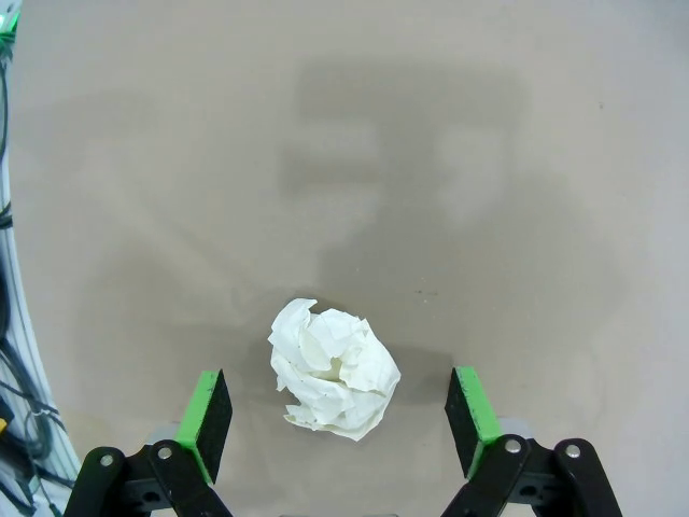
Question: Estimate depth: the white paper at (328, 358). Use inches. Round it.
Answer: 5 in

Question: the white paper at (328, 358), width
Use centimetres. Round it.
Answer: 4 cm

